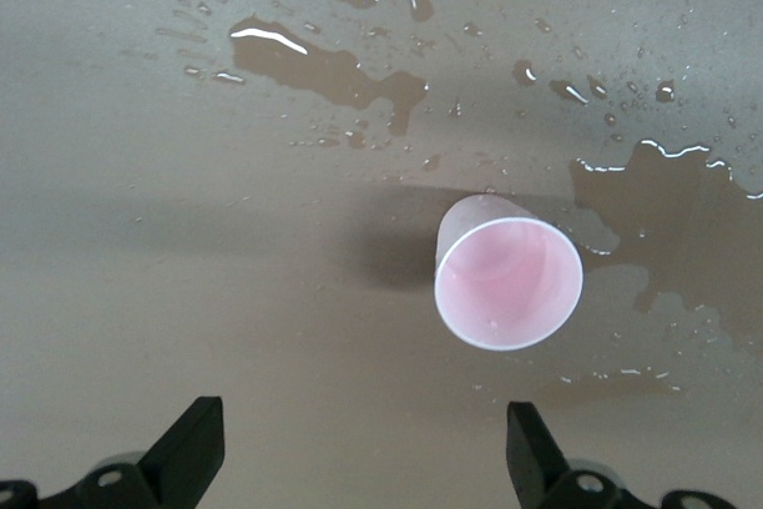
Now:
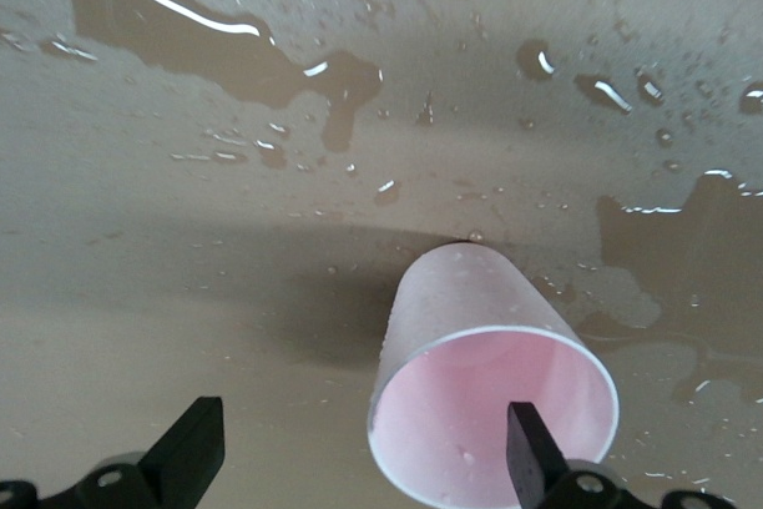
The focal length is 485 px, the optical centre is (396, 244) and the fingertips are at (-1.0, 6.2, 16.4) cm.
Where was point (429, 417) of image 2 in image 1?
[466, 303]
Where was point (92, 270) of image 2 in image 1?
[229, 224]
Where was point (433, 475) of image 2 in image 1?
[472, 329]
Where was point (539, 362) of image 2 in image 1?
[536, 268]
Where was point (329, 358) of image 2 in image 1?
[391, 284]
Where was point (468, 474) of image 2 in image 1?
[494, 332]
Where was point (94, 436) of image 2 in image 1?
[217, 354]
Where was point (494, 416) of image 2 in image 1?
[508, 304]
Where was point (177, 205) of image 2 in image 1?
[291, 176]
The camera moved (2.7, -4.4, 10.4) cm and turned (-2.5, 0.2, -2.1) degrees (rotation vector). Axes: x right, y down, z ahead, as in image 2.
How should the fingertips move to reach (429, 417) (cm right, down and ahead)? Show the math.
In image 1: (466, 303)
Lens distortion: small
With the camera's turn undone = (466, 303) rotated by (2.5, -0.2, 2.1) degrees = (462, 284)
Shift in y = 284 - 417 = -133 px
Pixels from centre = 284 - 244 = 40 px
Depth = (focal length · move down - pixels from centre · move ahead) / shift = (485 · (-4.4) - 40 · 10.4) / (-133) = (-2134 - 416) / (-133) = -2550 / (-133) = 19.2 cm
Right of the camera = (x - centre x) · depth / focal length = (429 - 396) · 19.2 / 485 = 1.3 cm
Down from the camera = (y - centre y) · depth / focal length = (417 - 244) · 19.2 / 485 = 6.8 cm
Offset = (right, down, depth) - fingertips = (1.3, 6.8, 19.2) - (-1.0, 6.2, 16.4) = (2.3, 0.6, 2.8) cm
Between the fingers? no
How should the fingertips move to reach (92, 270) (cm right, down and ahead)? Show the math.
In image 1: (229, 224)
Lens distortion: small
With the camera's turn undone = (229, 224) rotated by (2.5, -0.2, 2.1) degrees = (228, 197)
Shift in x = 228 - 92 = 136 px
Pixels from centre = 228 - 396 = -168 px
Depth = (focal length · move right - pixels from centre · move ahead) / shift = (485 · 2.7 - (-168) · 10.4) / 136 = (1309.5 - (-1747.2)) / 136 = 3056.7 / 136 = 22.5 cm
Right of the camera ≈ -14.3 cm
Down from the camera ≈ 1.2 cm
Offset = (right, down, depth) - fingertips = (-14.3, 1.2, 22.5) - (-1.0, 6.2, 16.4) = (-13.3, -5.0, 6.1) cm
Between the fingers? no
